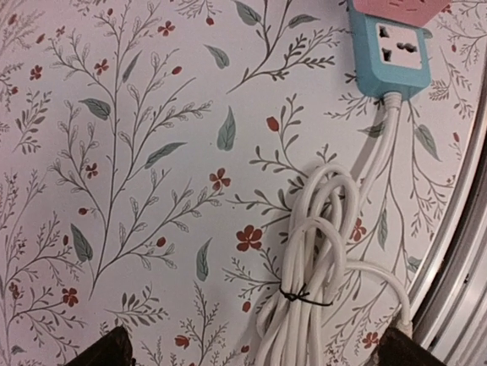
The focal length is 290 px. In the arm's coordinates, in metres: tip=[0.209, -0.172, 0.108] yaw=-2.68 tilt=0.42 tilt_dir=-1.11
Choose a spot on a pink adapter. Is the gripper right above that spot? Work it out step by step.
Pink adapter: at (414, 13)
Going straight down, the gripper lands at: (253, 271)
Error right in the image ~ 0.109 m
Error up in the image ~ 0.180 m
Image right, in the arm's axes = (cos(yaw), sin(yaw)) = (cos(-2.68), sin(-2.68)) = (-0.895, -0.445)
Image up, in the arm's axes = (-sin(yaw), cos(yaw)) = (0.445, -0.895)
Move = error right * image right + error up * image up = 0.109 * (-0.895, -0.445) + 0.180 * (0.445, -0.895) = (-0.017, -0.210) m
Goal = tip + move = (0.209, -0.172) + (-0.017, -0.210) = (0.192, -0.382) m
Length of the move = sqrt((-0.017)**2 + (-0.210)**2) = 0.211 m
Lined up (within 0.02 m)? 0.211 >= 0.02, so no
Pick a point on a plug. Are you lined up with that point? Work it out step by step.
Plug: at (390, 51)
Going straight down, the gripper lands at: (253, 271)
Error right in the image ~ 0.093 m
Error up in the image ~ 0.156 m
Image right, in the arm's axes = (cos(yaw), sin(yaw)) = (cos(-2.68), sin(-2.68)) = (-0.895, -0.445)
Image up, in the arm's axes = (-sin(yaw), cos(yaw)) = (0.445, -0.895)
Move = error right * image right + error up * image up = 0.093 * (-0.895, -0.445) + 0.156 * (0.445, -0.895) = (-0.014, -0.181) m
Goal = tip + move = (0.209, -0.172) + (-0.014, -0.181) = (0.195, -0.353) m
Length of the move = sqrt((-0.014)**2 + (-0.181)**2) = 0.182 m
Lined up (within 0.02 m)? 0.182 >= 0.02, so no
